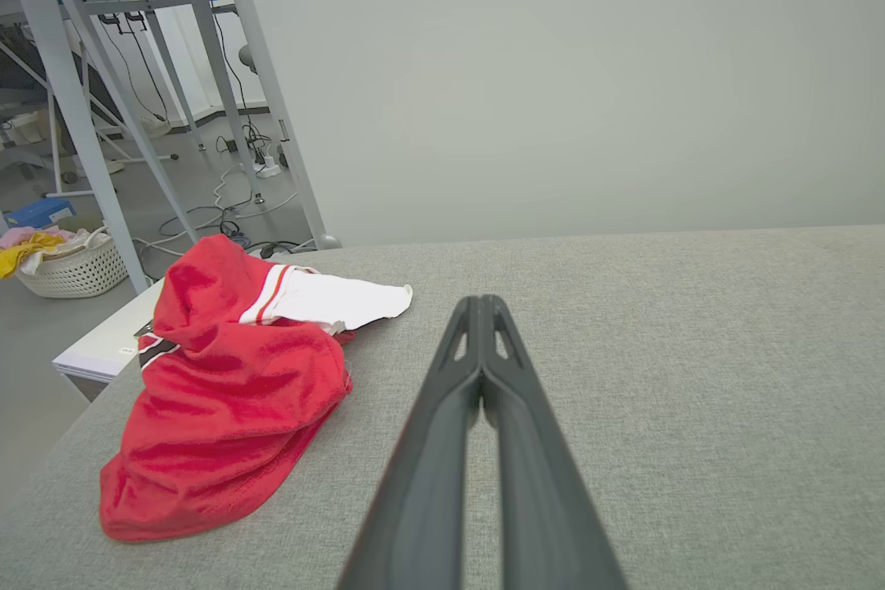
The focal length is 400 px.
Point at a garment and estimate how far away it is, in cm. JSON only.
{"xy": [247, 382], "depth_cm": 23.8}
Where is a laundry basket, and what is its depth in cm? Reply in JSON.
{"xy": [80, 273], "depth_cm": 103.7}
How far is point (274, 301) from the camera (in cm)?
28.7
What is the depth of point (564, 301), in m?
0.35
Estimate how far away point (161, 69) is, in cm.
215.1
